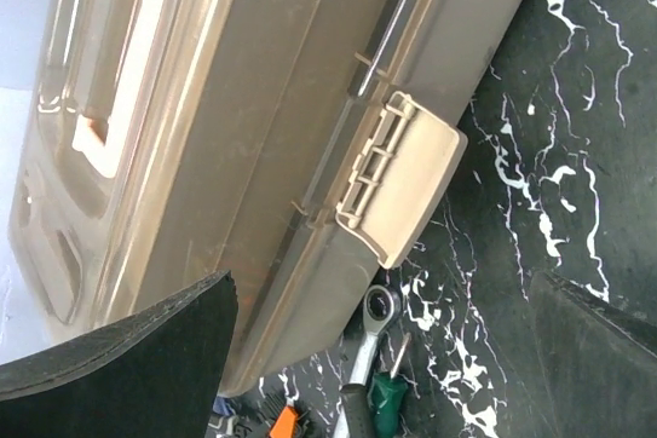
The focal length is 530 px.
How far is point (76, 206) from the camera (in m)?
0.306
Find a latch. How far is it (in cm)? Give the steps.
Position in the image: (397, 177)
Edges: (363, 242), (432, 113)
Span in the image = √((432 − 363)² + (242 − 113)²) = 146 px
Real span ≈ 8.6 cm
Depth = focal length × real span ÷ span in the image = 530 × 8.6 ÷ 146 = 31.2 cm
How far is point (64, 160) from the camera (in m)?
0.316
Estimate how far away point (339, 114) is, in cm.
30.1
